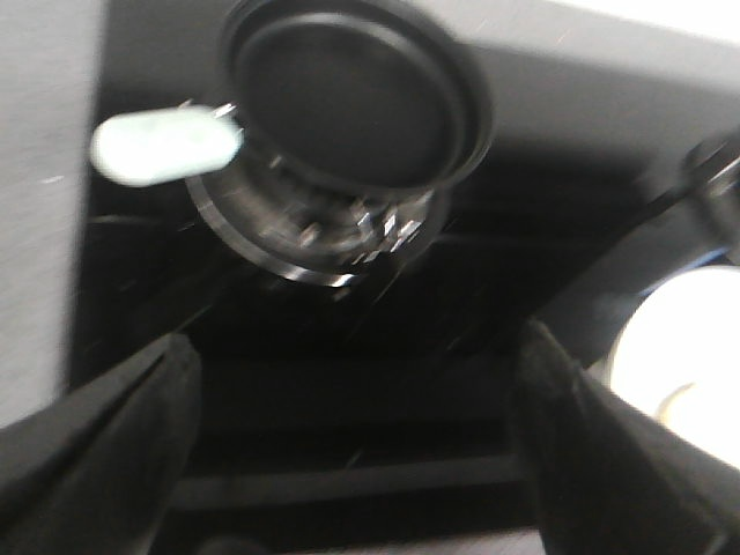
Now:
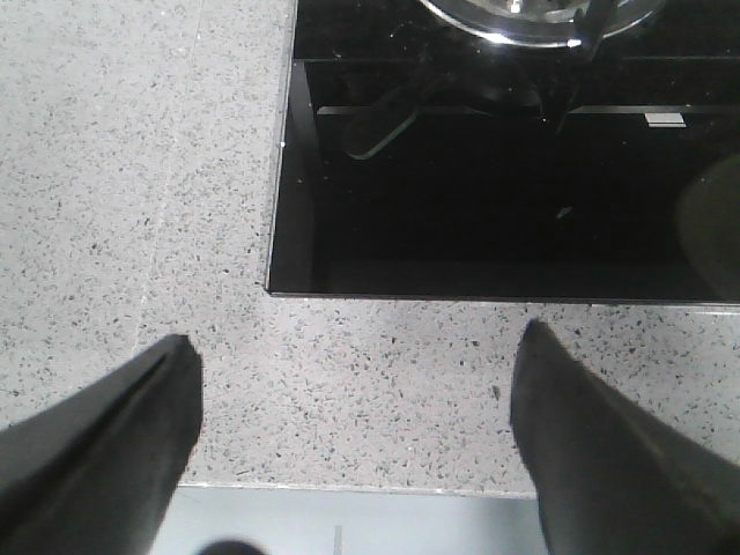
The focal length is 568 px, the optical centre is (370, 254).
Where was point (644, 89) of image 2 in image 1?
[419, 329]
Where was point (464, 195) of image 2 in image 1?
[258, 449]
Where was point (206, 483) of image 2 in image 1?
out of view
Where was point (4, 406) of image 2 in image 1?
out of view
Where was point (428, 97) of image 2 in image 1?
[226, 334]
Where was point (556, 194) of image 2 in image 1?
[345, 443]
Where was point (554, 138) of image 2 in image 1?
[344, 380]
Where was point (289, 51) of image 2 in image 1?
[71, 273]
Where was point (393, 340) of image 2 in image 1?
out of view
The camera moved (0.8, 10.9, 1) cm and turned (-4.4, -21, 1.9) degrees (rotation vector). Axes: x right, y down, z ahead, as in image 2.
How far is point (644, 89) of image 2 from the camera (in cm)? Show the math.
Match in image 1: (419, 329)
Lens distortion: small
Corrected for the turn = (419, 329) rotated by (4.4, 21, -1.9) degrees = (647, 285)
Shift in y = 285 − 89 = 196 px
Pixels from centre = 285 − 254 = 31 px
Depth = (focal length × move down − pixels from centre × move ahead) / shift = (568 × 10.9 − 31 × 1) / 196 = (6191.2 − 31) / 196 = 6160.2 / 196 = 31.4 cm
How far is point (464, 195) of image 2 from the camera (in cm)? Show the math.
Match in image 1: (258, 449)
Lens distortion: small
Corrected for the turn = (258, 449) rotated by (4.4, 21, -1.9) degrees = (474, 401)
Shift in y = 401 − 195 = 206 px
Pixels from centre = 401 − 254 = 147 px
Depth = (focal length × move down − pixels from centre × move ahead) / shift = (568 × 10.9 − 147 × 1) / 206 = (6191.2 − 147) / 206 = 6044.2 / 206 = 29.3 cm
